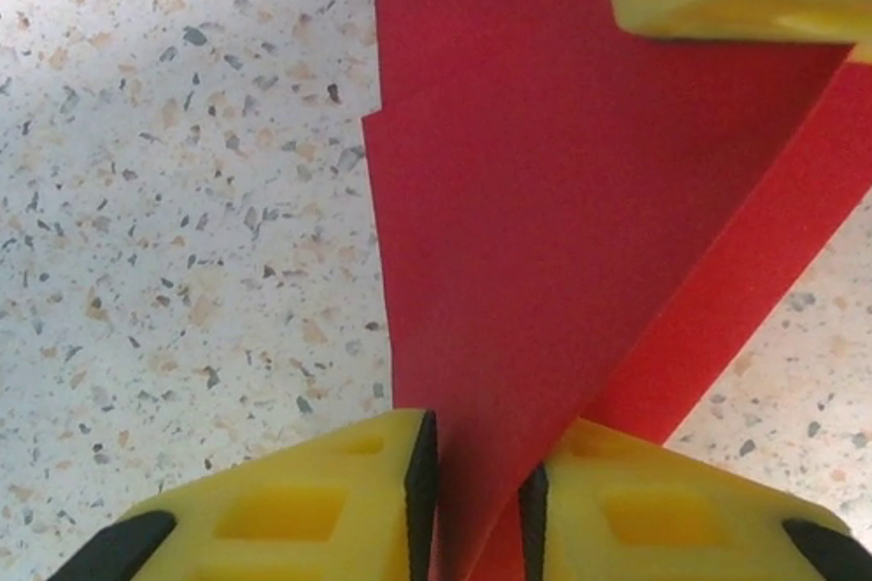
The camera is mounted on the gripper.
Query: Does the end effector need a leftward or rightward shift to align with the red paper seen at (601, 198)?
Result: Pretty sure it's right.
